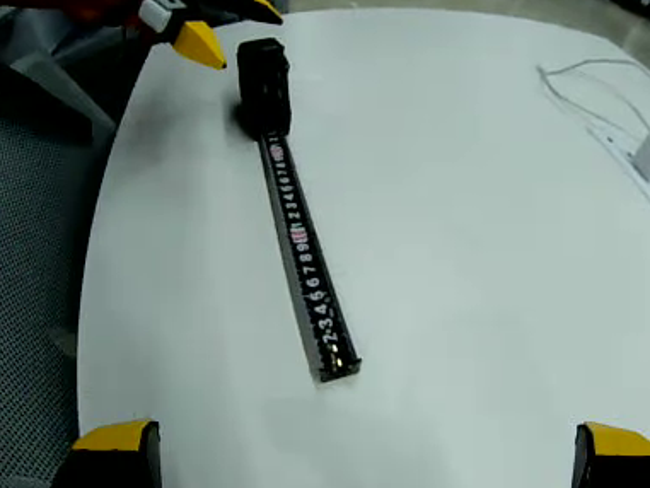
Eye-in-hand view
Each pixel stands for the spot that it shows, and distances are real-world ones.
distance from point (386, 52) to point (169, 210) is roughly three hundred sixty-two millimetres
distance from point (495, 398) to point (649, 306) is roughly one hundred eighty-three millimetres
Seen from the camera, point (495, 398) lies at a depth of one hundred ninety-two millimetres.
